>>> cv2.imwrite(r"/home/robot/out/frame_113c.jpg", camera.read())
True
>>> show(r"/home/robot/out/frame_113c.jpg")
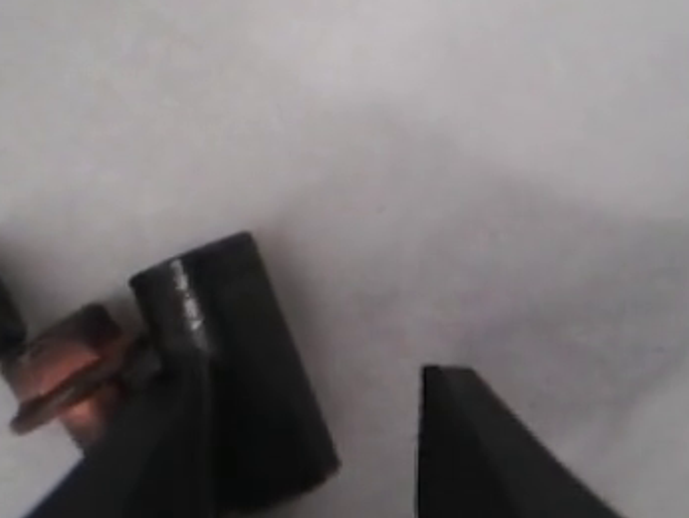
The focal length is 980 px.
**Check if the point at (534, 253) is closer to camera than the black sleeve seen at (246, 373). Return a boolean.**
false

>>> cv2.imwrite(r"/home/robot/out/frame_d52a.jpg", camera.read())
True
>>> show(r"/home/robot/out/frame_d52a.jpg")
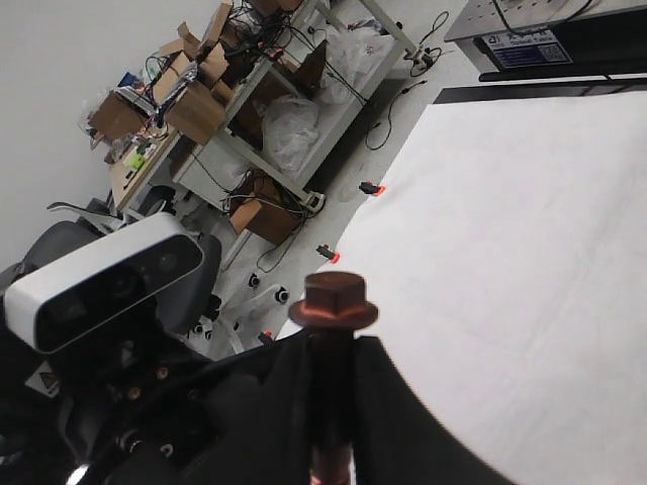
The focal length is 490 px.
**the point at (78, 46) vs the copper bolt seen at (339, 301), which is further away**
point at (78, 46)

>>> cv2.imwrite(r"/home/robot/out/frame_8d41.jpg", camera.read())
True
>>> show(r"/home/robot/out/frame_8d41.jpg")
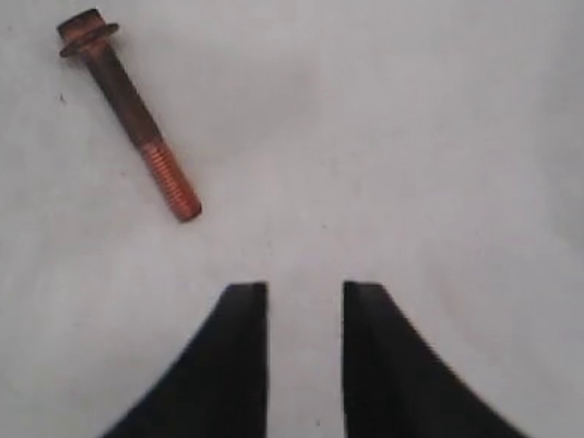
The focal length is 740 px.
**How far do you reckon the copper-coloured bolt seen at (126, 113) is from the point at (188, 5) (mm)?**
49

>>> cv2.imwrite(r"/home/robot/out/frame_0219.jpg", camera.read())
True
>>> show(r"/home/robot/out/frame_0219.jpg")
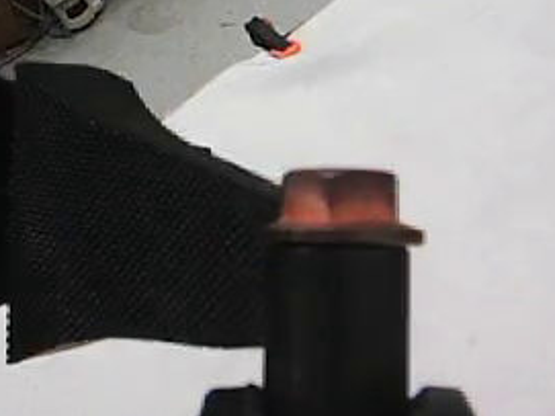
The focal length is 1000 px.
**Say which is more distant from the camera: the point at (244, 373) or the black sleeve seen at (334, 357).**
point at (244, 373)

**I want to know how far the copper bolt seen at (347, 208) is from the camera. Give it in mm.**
103

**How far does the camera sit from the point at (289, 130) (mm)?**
665

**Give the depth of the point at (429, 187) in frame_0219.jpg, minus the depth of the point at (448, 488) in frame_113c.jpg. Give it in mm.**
475

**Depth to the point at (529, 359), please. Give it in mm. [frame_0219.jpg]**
476

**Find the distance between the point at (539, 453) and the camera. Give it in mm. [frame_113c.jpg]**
96

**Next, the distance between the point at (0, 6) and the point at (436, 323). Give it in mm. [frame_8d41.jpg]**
194

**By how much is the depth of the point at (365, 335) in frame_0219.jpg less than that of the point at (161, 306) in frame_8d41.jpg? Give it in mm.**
139

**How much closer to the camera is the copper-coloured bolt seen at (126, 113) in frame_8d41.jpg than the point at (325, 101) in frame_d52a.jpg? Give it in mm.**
2619

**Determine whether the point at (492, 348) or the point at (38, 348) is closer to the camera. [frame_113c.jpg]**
point at (38, 348)

